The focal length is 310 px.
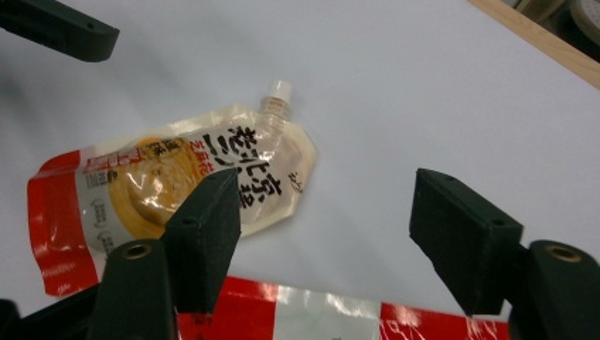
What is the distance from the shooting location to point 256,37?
0.909 ft

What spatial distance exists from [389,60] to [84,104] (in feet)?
0.82

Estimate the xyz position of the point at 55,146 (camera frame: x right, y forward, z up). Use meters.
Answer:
(-0.159, 0.199, 0.015)

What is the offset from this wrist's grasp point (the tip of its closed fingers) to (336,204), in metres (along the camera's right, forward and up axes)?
(0.015, 0.088, -0.016)

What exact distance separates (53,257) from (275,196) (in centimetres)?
11.6

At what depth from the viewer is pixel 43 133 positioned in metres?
0.20

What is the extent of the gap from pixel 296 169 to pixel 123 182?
0.328 ft

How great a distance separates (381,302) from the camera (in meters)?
0.17

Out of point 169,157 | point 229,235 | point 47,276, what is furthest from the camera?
point 169,157

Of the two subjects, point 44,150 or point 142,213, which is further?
point 44,150

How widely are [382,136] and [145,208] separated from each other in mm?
168

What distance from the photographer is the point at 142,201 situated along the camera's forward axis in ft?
0.54

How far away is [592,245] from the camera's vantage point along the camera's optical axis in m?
0.21

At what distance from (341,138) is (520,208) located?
0.442 feet

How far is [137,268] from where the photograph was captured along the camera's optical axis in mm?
62

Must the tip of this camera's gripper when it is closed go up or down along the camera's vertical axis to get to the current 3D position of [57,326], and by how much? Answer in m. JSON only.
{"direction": "down", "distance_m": 0.025}

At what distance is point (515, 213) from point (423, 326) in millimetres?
110

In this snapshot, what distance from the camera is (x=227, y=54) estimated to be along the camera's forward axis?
26.1 centimetres

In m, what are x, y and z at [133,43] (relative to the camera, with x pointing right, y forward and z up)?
(-0.139, 0.256, 0.106)

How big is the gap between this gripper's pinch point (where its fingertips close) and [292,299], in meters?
0.08

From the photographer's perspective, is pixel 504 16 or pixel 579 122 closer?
pixel 579 122

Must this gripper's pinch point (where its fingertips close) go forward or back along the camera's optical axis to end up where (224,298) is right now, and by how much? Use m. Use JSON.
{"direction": "forward", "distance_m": 0.041}

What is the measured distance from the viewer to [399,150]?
229 millimetres

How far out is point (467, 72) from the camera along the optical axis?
0.933 feet

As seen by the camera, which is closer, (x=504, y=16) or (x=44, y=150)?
(x=44, y=150)

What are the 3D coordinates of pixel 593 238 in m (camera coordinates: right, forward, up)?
(0.201, 0.209, -0.047)

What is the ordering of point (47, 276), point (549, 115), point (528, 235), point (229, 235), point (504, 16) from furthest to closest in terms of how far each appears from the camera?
1. point (504, 16)
2. point (549, 115)
3. point (528, 235)
4. point (47, 276)
5. point (229, 235)
